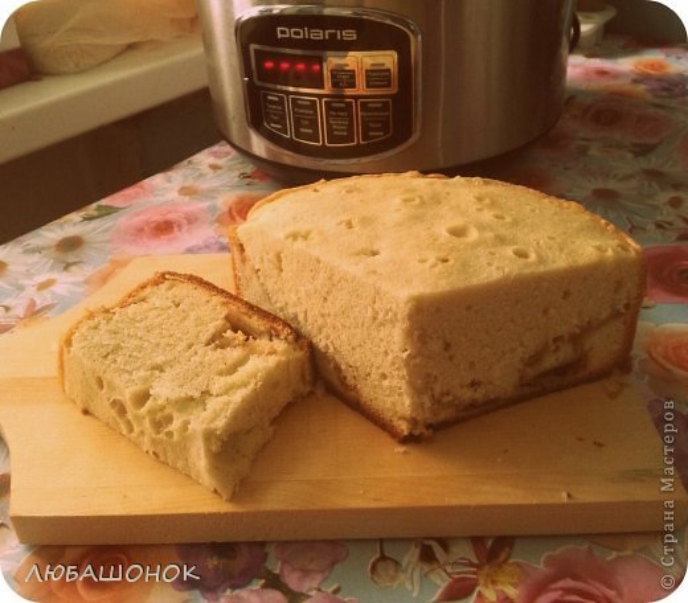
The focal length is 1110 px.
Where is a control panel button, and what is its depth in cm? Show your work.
Location: (306, 119)
Edge pixels: (301, 97), (311, 143)
Span in pixels = √((311 - 301)² + (143 - 97)²) = 47 px
Real span ≈ 3.3 cm
Distance from the camera = focal length · real span / span in pixels = 1110 · 3.3 / 47 = 77.9 cm
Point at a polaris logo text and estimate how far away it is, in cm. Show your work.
Location: (316, 33)
Edge pixels: (277, 33), (357, 35)
Span in pixels = √((357 - 277)² + (35 - 33)²) = 80 px
Real span ≈ 5.3 cm
Distance from the camera = focal length · real span / span in pixels = 1110 · 5.3 / 80 = 73.5 cm
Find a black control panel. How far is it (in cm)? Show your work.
Location: (330, 81)
Edge pixels: (242, 61), (413, 101)
Span in pixels = √((413 - 242)² + (101 - 61)²) = 176 px
Real span ≈ 11.8 cm
Distance from the camera = focal length · real span / span in pixels = 1110 · 11.8 / 176 = 74.4 cm
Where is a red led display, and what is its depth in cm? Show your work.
Location: (289, 69)
Edge pixels: (254, 62), (322, 76)
Span in pixels = √((322 - 254)² + (76 - 62)²) = 69 px
Real span ≈ 4.7 cm
Distance from the camera = focal length · real span / span in pixels = 1110 · 4.7 / 69 = 75.6 cm
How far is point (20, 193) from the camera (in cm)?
90.2
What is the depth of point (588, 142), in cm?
93.1
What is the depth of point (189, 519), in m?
0.593
